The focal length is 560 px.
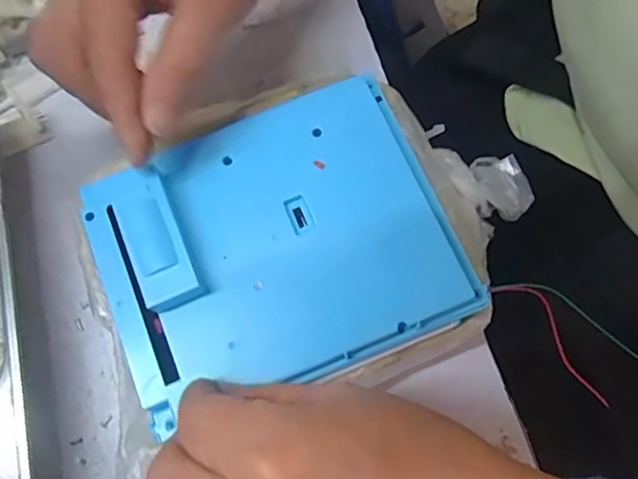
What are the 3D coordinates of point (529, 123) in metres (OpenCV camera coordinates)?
(0.136, -0.075, 0.372)

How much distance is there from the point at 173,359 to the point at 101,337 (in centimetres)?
7.6

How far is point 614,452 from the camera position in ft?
1.255

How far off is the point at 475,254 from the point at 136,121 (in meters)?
0.171

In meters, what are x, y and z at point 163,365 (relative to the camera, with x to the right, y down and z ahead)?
(-0.067, 0.054, 0.241)

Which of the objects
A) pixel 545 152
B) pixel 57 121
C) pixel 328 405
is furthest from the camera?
pixel 545 152

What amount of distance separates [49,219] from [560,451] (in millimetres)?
359

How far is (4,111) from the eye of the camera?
0.331 metres

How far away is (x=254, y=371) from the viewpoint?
23.7 cm

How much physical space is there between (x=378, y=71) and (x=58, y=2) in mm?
196

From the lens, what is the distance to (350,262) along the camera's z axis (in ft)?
0.823

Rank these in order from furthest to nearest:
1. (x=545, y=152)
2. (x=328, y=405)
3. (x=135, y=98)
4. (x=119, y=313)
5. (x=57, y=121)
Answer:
(x=545, y=152) → (x=57, y=121) → (x=119, y=313) → (x=135, y=98) → (x=328, y=405)

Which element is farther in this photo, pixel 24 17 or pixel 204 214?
pixel 24 17

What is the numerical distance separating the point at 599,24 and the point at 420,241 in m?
0.123

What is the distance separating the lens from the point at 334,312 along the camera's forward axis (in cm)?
24.5

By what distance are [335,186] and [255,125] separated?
0.050 m

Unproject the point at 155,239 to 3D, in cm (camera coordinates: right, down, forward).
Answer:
(-7.0, 0.0, 23.8)

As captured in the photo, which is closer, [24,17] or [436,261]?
[436,261]

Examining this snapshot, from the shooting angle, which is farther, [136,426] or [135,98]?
[136,426]

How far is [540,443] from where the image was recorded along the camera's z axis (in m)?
0.384

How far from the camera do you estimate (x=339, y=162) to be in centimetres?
26.4

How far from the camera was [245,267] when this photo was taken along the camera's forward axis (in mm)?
250

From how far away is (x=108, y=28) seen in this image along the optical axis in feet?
0.679
